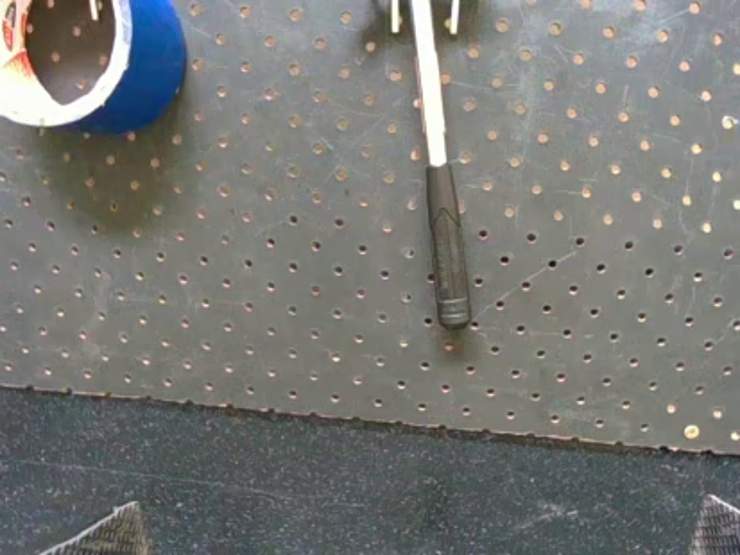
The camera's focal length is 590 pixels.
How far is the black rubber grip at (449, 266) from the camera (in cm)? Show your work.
Real size ~ 8.5 cm
Opposite edges: (440, 168), (456, 328)
Size in the image = sqrt((456 - 440)**2 + (328 - 168)**2) = 161 px
Depth = focal length * real size / size in the image = 590 * 8.5 / 161 = 31.1 cm
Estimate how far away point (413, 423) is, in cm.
34.8
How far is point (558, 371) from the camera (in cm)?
33.1
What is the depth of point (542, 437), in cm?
34.8
